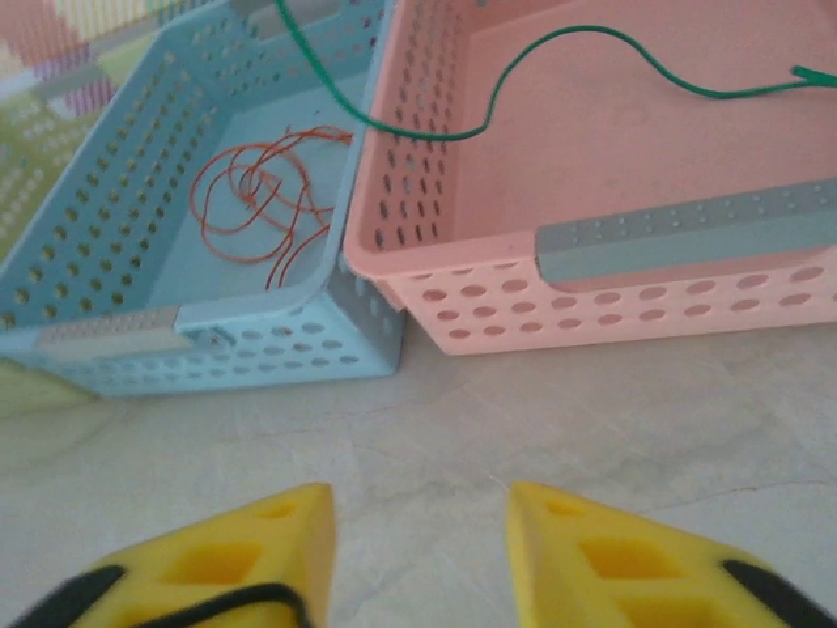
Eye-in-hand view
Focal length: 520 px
Query: Check: the grey handle strip at (791, 219) lies to the left of the end effector? (yes/no)
Result: No.
Query: In order to align with the pink basket at (591, 140), should the arm translate left or right?
Result: That's right.
Query: Let me know the depth of the pink basket at (591, 140). Measure in centimetres.
Result: 27.2 centimetres or so.
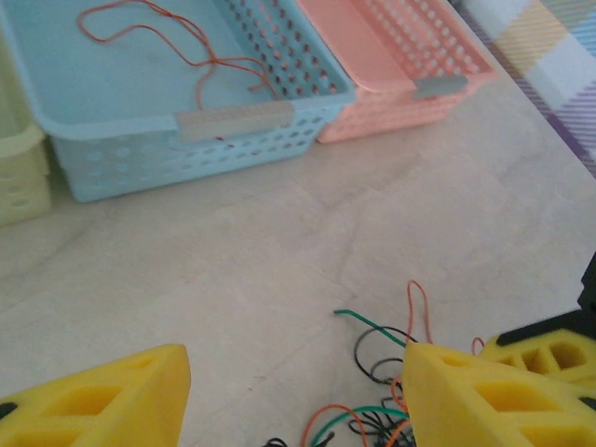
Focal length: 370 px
Query: Check: the pale yellow basket at (23, 163) lies to the left of the end effector? (yes/no)
Result: Yes.
Query: In order to align with the blue basket at (115, 104), should the arm translate left or right?
Result: That's left.
Query: Let me know the depth of the blue basket at (115, 104). Measure in centimetres.
Result: 28.9 centimetres or so.
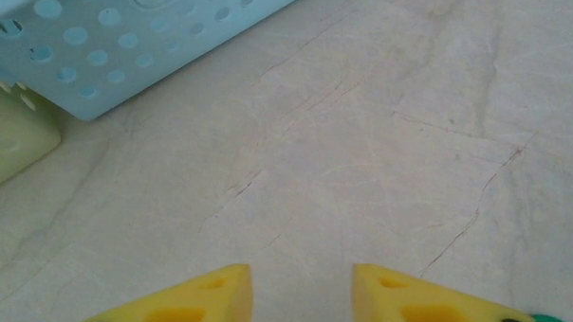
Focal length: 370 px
Query: Check: the pale yellow basket at (30, 134) lies to the left of the end effector? (yes/no)
Result: Yes.
Query: In order to align with the blue basket at (87, 40), should the arm translate left or right?
Result: That's left.
Query: Let me know the depth of the blue basket at (87, 40). Measure in centimetres.
Result: 14.6 centimetres or so.
